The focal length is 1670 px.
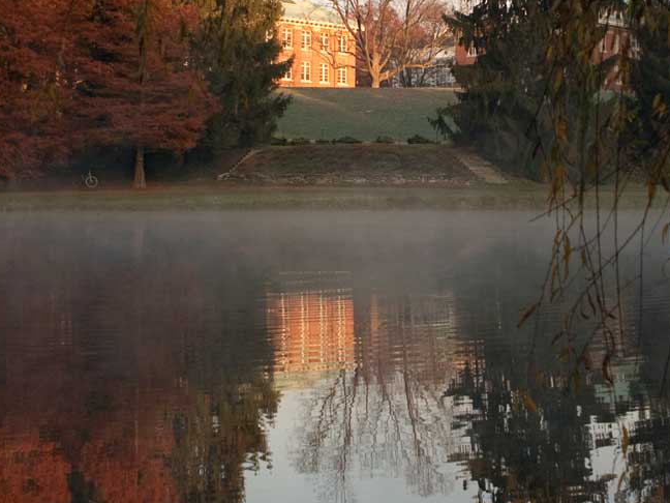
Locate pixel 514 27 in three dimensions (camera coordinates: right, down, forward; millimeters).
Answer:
(3971, -4943, 36536)

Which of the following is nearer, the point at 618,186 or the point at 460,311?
the point at 618,186

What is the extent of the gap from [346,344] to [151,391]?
202 centimetres

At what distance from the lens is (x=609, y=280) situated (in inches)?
535

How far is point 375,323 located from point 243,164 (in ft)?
105

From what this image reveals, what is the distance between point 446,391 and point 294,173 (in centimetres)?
3378

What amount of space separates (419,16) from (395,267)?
4833 cm

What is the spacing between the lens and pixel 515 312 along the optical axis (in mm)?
11043

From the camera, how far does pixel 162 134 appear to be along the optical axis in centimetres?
3828

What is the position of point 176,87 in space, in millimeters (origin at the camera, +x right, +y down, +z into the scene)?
(-3553, -3703, 37818)

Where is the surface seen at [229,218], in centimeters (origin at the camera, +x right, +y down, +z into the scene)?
(-181, -57, 2891)

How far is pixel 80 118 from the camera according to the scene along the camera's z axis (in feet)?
124

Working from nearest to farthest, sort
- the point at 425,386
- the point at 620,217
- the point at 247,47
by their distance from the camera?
1. the point at 425,386
2. the point at 620,217
3. the point at 247,47

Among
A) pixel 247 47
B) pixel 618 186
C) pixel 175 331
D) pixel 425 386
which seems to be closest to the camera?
pixel 618 186

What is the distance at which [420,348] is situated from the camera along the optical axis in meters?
9.19

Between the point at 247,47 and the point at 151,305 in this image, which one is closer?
the point at 151,305

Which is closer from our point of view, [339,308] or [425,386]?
[425,386]

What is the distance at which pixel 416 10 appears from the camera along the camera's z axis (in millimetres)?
63925

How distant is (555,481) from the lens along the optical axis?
5.55 meters

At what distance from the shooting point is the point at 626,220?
21.8 meters

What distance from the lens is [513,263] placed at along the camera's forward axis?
16122 millimetres

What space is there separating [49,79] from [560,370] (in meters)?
27.8

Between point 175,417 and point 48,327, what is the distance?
12.2 feet
